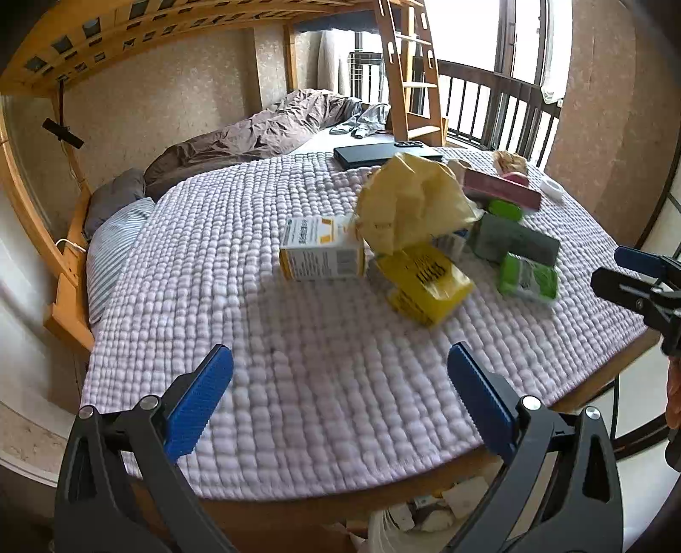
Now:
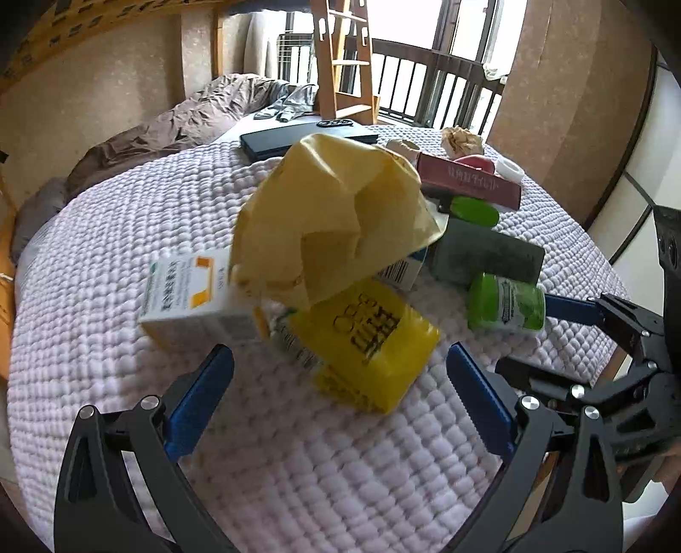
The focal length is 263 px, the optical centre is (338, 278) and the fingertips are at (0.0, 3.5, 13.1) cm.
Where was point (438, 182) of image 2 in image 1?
[479, 189]
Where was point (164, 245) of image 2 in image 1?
[281, 218]
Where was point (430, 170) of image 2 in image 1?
[474, 180]
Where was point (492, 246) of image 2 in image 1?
[517, 236]
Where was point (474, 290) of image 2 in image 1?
[502, 265]
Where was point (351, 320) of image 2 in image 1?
[416, 265]
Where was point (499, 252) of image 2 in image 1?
[523, 240]
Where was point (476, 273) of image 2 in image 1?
[504, 254]
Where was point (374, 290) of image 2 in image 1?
[432, 252]
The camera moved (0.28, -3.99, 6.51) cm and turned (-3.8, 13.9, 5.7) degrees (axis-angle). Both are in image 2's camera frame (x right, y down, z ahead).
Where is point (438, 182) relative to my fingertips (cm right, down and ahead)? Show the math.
Match in image 1: (479, 189)
Lens distortion: too large to triangulate
Depth by eye ≈ 14.7 cm
Right of the camera ≈ 6.2 cm
Down from the camera ≈ -6.0 cm
From the fingertips = (right, down, depth) - fingertips = (6.2, -6.0, 14.7) - (0.0, 3.5, 13.1) = (6.2, -9.5, 1.6) cm
Between the fingers? no
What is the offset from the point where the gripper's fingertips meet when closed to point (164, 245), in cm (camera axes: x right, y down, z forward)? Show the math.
Match in image 1: (281, 218)
Lens distortion: too large to triangulate
Depth by eye ≈ 14.6 cm
Right of the camera ≈ -11.5 cm
Down from the camera ≈ -2.2 cm
From the fingertips = (right, down, depth) - fingertips = (-11.5, -2.2, 14.6) - (0.0, 3.5, 13.1) = (-11.5, -5.7, 1.5) cm
Between the fingers? no
